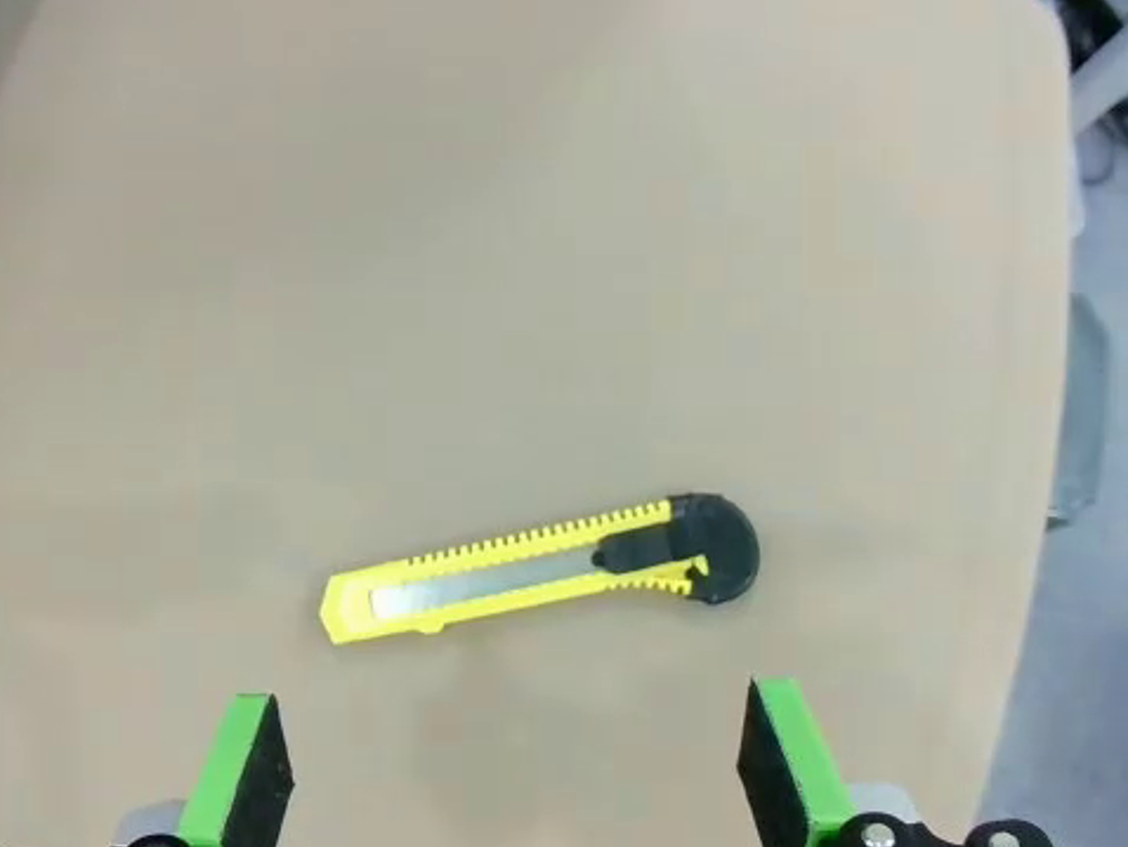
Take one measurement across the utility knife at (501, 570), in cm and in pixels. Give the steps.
True size ≈ 14.6 cm
Edge pixels: (323, 589), (757, 543)
Size in pixels = √((757 − 323)² + (589 − 543)²) = 436 px
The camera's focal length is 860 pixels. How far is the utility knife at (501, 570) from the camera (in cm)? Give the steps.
Distance from the camera = focal length × true size / size in pixels = 860 × 14.6 / 436 = 28.8 cm
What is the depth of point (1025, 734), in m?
1.13
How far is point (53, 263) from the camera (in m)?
0.30
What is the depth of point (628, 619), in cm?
28.4
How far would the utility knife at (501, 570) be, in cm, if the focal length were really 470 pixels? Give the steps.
Distance from the camera = focal length × true size / size in pixels = 470 × 14.6 / 436 = 15.7 cm
